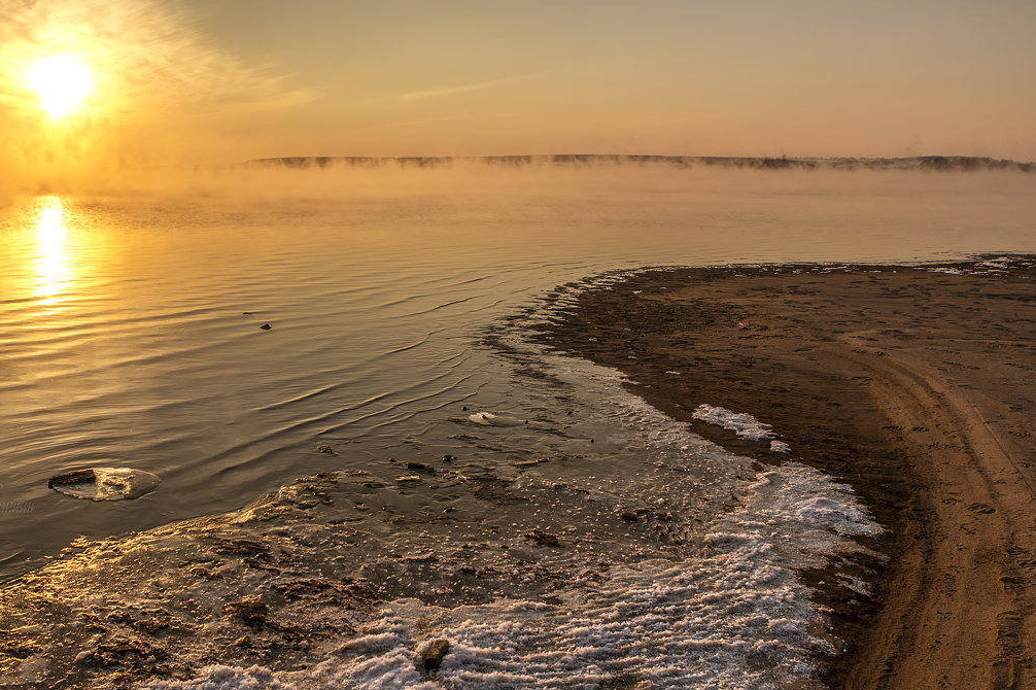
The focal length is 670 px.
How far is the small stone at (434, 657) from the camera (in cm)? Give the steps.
Edges: (445, 638), (426, 672)
Physical size ≈ 27.5 cm
Size in pixels = √((445 − 426)² + (672 − 638)²) = 39 px
Depth = focal length × physical size ÷ size in pixels = 670 × 27.5 ÷ 39 = 472.4 cm
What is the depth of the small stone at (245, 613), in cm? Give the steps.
Edges: (228, 609), (268, 609)
Physical size ≈ 31.4 cm
Size in pixels = 268 − 228 = 40 px
Depth = focal length × physical size ÷ size in pixels = 670 × 31.4 ÷ 40 = 526.0 cm
